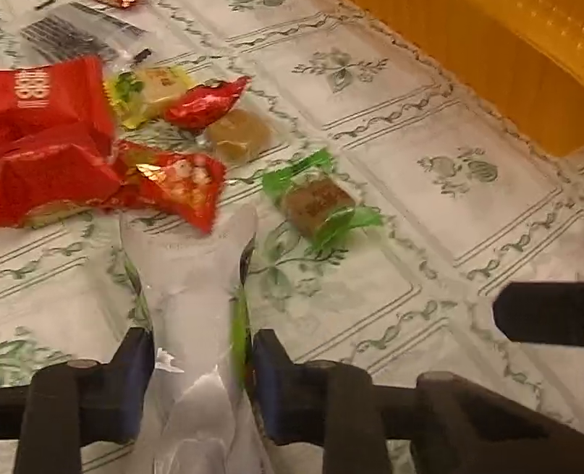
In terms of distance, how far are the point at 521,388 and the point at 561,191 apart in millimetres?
106

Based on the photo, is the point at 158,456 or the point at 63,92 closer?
the point at 158,456

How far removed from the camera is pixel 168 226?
0.20 m

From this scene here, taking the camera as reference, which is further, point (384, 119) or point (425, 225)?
point (384, 119)

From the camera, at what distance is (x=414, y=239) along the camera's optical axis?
209 millimetres

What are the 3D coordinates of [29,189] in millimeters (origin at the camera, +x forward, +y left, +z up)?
(179, 95, 17)

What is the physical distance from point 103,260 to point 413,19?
0.21 m

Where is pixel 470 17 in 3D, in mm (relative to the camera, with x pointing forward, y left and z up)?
(232, -87, 101)

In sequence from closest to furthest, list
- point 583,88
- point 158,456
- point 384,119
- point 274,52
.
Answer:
point 158,456
point 583,88
point 384,119
point 274,52

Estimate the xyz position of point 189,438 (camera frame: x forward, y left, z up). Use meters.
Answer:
(0.124, 0.024, -0.049)

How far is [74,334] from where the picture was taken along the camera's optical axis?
16.9 centimetres

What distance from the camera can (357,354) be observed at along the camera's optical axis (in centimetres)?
17.8

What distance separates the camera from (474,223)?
0.713 feet

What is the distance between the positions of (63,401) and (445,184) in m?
0.19

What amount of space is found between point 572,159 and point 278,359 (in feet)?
0.69

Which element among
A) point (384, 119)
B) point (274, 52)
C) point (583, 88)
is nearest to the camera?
point (583, 88)

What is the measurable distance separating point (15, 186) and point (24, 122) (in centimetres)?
4.7

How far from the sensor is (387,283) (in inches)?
7.70

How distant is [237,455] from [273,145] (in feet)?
0.48

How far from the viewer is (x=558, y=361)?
0.18m

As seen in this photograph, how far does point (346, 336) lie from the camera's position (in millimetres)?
181

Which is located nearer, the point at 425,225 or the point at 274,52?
the point at 425,225

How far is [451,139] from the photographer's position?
0.816 feet
